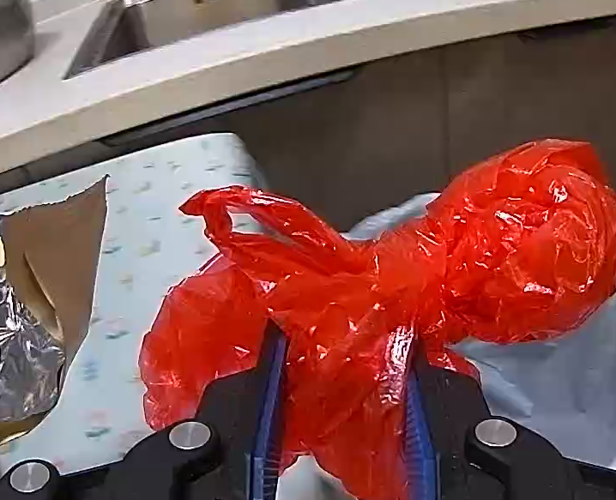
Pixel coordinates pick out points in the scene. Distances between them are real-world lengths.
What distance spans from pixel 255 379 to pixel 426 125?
581mm

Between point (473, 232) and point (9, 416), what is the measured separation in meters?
0.14

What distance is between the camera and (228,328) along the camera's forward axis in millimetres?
129

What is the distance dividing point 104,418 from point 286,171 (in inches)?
15.56

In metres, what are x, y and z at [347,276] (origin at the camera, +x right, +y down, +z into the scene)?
(0.009, 0.006, 0.118)

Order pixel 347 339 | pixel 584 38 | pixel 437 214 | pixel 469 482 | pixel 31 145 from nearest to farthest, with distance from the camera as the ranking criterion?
pixel 469 482, pixel 347 339, pixel 437 214, pixel 31 145, pixel 584 38

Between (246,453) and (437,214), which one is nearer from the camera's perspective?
(246,453)

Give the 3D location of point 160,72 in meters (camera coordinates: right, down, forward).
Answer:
(-0.160, -0.186, 0.531)

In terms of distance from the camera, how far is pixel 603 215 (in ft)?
0.36

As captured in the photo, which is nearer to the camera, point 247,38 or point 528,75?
point 247,38

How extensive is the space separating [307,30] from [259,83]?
0.08m

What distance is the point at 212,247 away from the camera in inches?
15.69

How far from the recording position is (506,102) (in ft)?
2.08

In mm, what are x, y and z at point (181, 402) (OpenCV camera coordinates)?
(-31, 38, 125)

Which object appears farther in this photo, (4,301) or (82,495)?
(4,301)

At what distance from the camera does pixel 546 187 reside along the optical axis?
0.387 feet

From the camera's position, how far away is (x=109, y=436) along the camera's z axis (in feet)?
0.95

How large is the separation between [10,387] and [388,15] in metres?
0.53

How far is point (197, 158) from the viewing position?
1.672 feet

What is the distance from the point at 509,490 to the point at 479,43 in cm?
59.9

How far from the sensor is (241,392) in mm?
95

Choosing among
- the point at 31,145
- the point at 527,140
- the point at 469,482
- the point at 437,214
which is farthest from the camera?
the point at 527,140

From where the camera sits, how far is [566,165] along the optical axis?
124 mm
